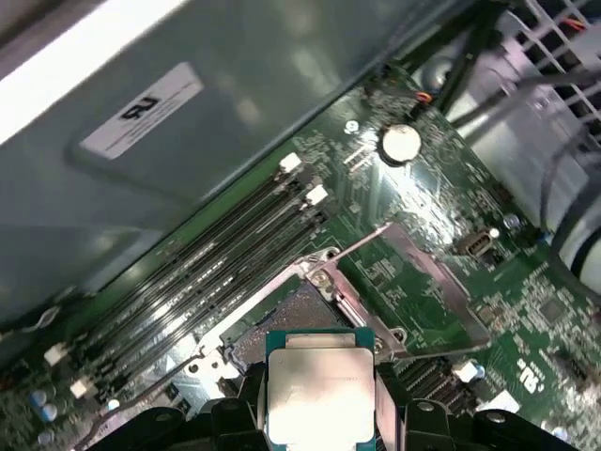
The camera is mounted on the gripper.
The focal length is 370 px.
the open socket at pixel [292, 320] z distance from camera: 19.3 cm
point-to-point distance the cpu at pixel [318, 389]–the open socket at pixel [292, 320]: 4.9 cm
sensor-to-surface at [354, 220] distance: 20.0 cm
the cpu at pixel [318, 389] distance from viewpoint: 14.8 cm
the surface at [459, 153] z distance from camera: 20.3 cm
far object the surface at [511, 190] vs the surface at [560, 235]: the surface at [511, 190]
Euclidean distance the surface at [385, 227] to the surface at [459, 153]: 5.8 cm
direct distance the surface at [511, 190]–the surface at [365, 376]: 14.3 cm
